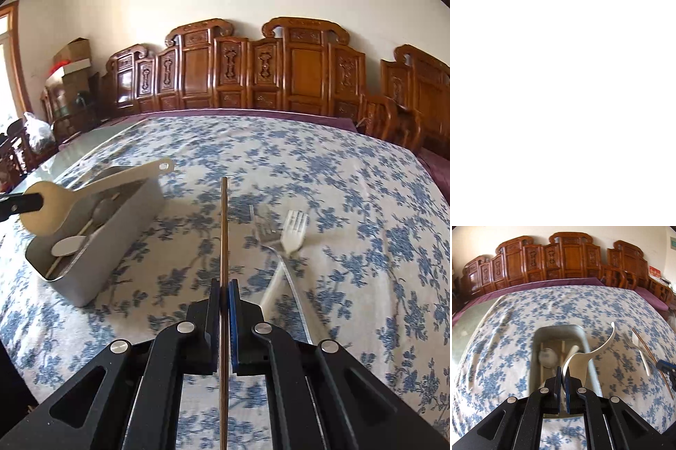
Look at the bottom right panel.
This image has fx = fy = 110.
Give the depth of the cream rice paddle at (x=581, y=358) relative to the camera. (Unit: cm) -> The cream rice paddle at (x=581, y=358) has a depth from the camera of 14.4 centimeters.
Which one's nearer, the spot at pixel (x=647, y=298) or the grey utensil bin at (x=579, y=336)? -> Looking at the spot at pixel (x=647, y=298) and the grey utensil bin at (x=579, y=336), the camera sits closer to the grey utensil bin at (x=579, y=336).
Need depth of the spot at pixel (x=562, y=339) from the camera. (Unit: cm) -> Seen from the camera, the spot at pixel (x=562, y=339) lies at a depth of 30.1 centimeters.
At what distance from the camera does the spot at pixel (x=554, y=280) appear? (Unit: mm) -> The estimated depth of the spot at pixel (x=554, y=280) from the camera is 1067 millimeters.
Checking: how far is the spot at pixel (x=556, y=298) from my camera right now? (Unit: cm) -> The depth of the spot at pixel (x=556, y=298) is 50.2 centimeters.
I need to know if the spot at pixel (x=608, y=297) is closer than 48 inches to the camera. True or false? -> true
